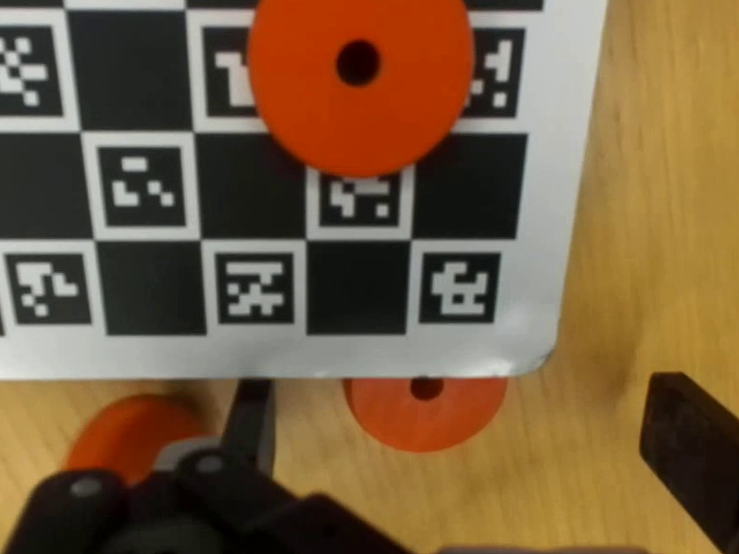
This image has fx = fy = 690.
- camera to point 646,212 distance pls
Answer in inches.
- 6.3 in
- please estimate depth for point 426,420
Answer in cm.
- 15.8 cm
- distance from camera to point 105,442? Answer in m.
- 0.143 m
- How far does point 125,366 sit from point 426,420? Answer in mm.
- 67 mm
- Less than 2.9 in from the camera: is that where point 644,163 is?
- No
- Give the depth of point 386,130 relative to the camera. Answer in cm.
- 11.7 cm
